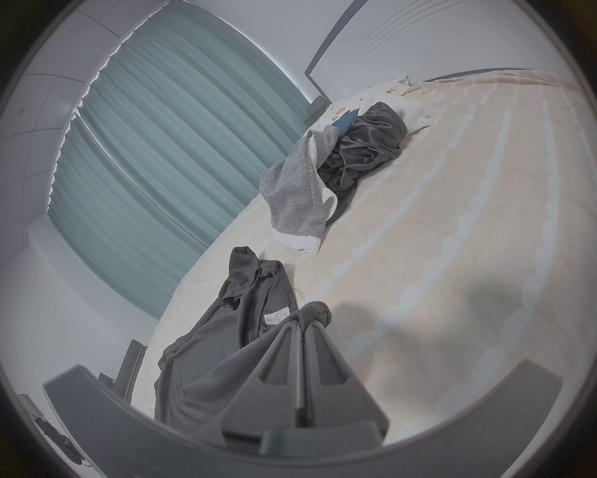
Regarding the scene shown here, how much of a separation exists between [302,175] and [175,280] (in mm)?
2141

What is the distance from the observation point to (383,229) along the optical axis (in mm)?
172

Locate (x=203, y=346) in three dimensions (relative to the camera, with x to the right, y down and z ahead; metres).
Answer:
(-0.191, 0.219, 0.263)

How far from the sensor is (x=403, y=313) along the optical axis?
104 mm

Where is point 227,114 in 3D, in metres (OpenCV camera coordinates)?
(-0.608, -1.075, 1.116)

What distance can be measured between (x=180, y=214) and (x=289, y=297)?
166.7cm

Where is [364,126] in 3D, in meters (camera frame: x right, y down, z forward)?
(0.118, -0.197, 0.235)

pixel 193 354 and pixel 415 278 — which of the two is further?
pixel 193 354

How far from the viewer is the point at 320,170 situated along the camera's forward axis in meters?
0.29

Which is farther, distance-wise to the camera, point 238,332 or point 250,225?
point 250,225

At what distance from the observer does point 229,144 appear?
123.2cm

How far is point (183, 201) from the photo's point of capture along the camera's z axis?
1331 mm

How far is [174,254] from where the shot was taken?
1514mm

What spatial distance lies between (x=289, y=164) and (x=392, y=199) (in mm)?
177

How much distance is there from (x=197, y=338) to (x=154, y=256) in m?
1.83

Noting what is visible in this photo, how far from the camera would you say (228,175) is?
134.7 cm

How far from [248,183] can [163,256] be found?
1.27m

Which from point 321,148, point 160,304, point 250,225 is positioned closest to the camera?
point 321,148

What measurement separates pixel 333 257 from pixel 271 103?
158.8 centimetres

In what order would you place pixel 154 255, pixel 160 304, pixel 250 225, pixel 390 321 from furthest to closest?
pixel 160 304
pixel 154 255
pixel 250 225
pixel 390 321

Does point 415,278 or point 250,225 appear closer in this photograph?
point 415,278

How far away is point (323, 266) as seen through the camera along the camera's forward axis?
202mm

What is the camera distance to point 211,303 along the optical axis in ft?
1.25
